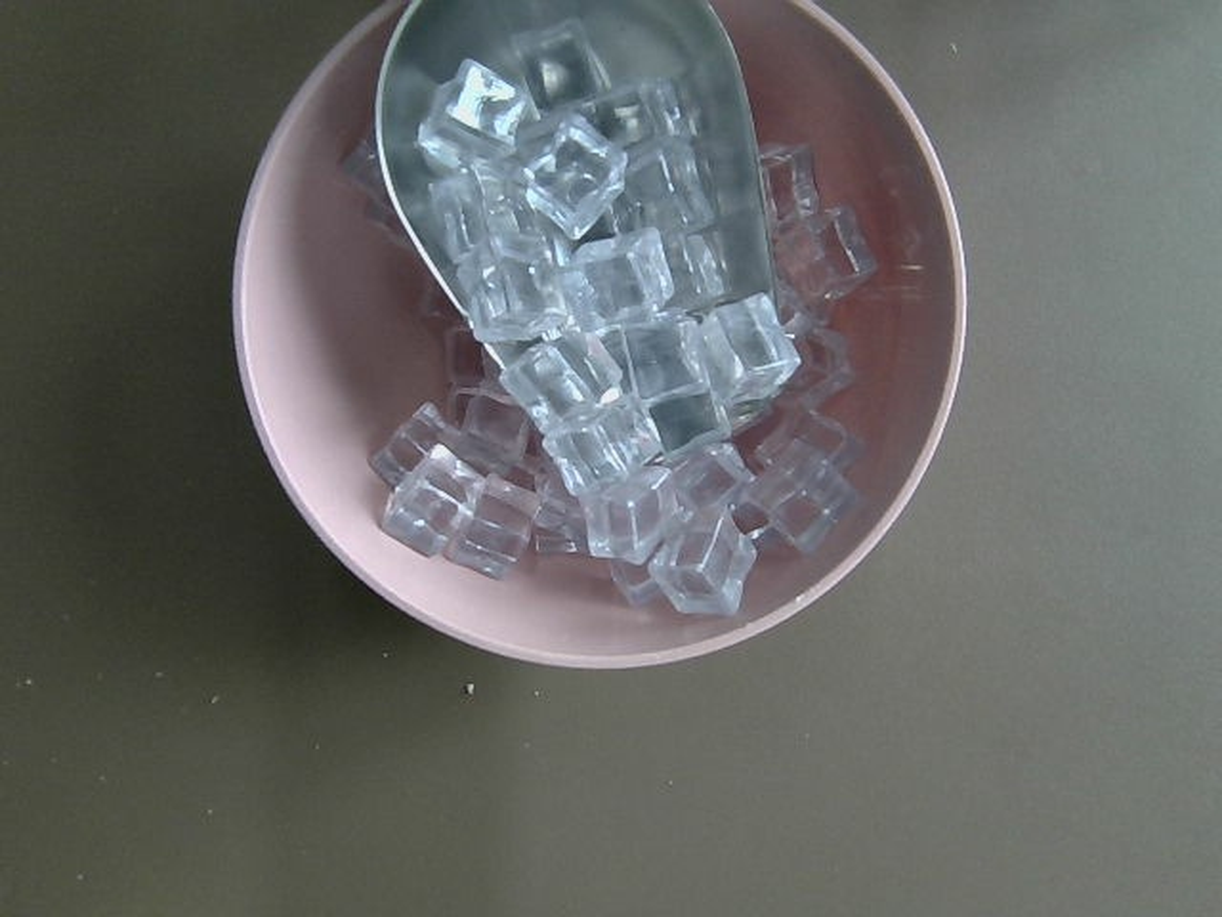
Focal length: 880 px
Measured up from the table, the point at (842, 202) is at 2.2 inches.
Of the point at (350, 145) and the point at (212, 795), the point at (212, 795) is lower.
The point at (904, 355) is 2.8 inches above the table.
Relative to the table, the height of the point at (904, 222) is 3.1 inches.
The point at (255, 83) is 0.0 inches above the table.
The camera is 13.3 inches above the table.
